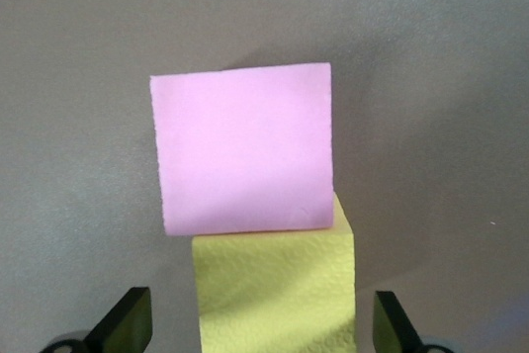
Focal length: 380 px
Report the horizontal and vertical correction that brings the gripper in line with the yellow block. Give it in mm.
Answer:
right by 6 and up by 13
